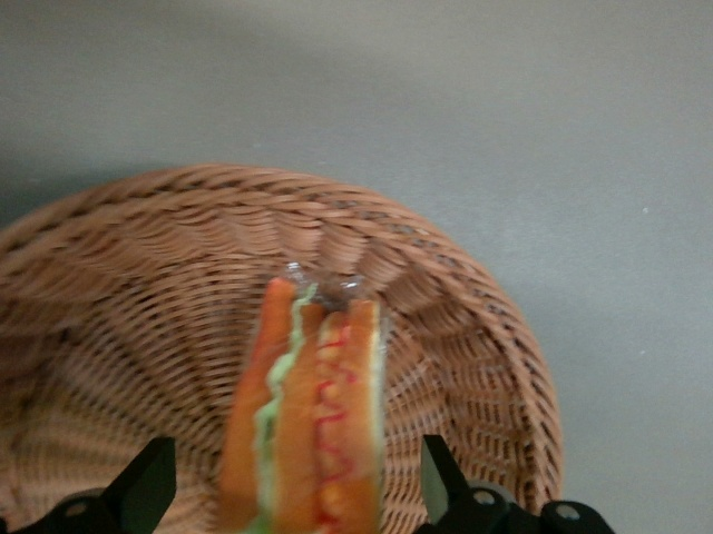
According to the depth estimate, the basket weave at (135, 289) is 19.3cm from the camera.
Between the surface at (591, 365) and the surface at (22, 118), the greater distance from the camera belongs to the surface at (591, 365).
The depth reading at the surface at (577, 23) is 23.0cm.
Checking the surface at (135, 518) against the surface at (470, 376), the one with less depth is the surface at (135, 518).
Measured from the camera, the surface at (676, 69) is 24.3cm away.
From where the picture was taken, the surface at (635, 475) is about 27.5cm away.
